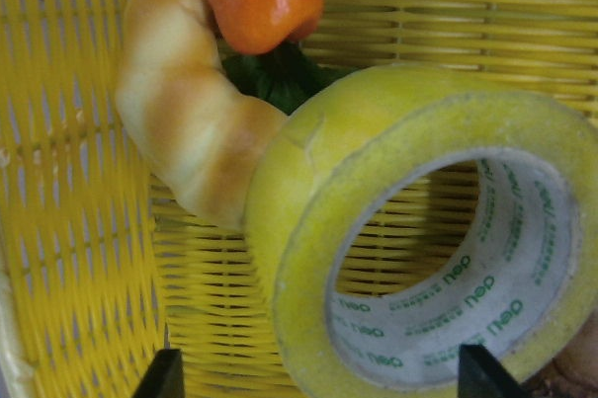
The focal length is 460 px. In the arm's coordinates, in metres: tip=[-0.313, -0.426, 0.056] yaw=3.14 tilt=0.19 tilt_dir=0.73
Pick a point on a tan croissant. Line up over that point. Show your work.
Tan croissant: at (201, 134)
Spot straight below the gripper: (317, 356)
Gap right in the picture ≈ -0.041 m
Gap up in the picture ≈ 0.077 m
Picture right, in the arm's axes = (cos(yaw), sin(yaw)) = (cos(3.14), sin(3.14)) = (-1.000, 0.002)
Picture up, in the arm's axes = (-sin(yaw), cos(yaw)) = (-0.002, -1.000)
Move = gap right · picture right + gap up · picture up = -0.041 · (-1.000, 0.002) + 0.077 · (-0.002, -1.000) = (0.041, -0.077) m
New position = tip + move = (-0.313, -0.426) + (0.041, -0.077) = (-0.272, -0.503) m
Length of the move = √(0.041² + (-0.077)²) = 0.087 m
Lined up to begin with (within 0.02 m)? 0.087 ≥ 0.02, so no
